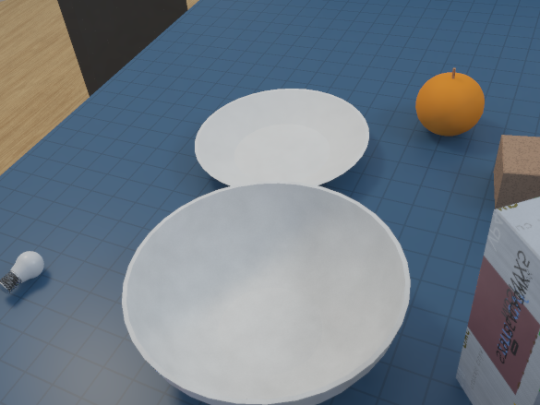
Query: Okay, the spot at pixel 462,384 versus the bulb @ 22,271: which one's closer to the camera?
Result: spot at pixel 462,384
Query: Tell me how far it is between the bowl @ 266,295 and the bulb @ 22,271. Answer in millimetres. Just the number.
Result: 199
Query: Could you work out the distance between the plate @ 282,137 and the spot at pixel 36,74? Answer in millimetres. Just the number.
Result: 2180
Query: Can you tell how far the bowl @ 266,295 is from the camera? Answer in millimetres. Just the number.
Result: 448
Query: What is the distance between the camera and the spot at pixel 118,279? Answer in millimetres. Just the number.
Result: 477
Query: How much depth separates the spot at pixel 159,268 from the plate @ 282,137? Answer in millimetres. Just the number.
Result: 167
